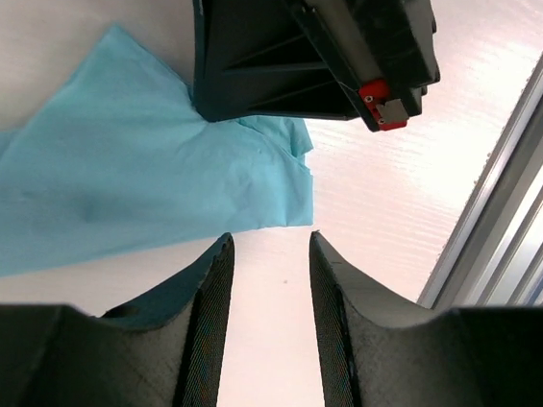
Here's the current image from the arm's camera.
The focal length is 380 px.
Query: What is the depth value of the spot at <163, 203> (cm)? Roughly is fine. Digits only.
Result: 19
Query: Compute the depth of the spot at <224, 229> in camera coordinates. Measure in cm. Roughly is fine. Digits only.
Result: 20
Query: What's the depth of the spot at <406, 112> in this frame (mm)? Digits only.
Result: 103
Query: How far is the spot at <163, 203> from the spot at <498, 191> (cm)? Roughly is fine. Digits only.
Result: 23
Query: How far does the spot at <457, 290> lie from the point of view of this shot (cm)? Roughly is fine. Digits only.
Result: 27
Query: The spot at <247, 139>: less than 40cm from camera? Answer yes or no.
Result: yes
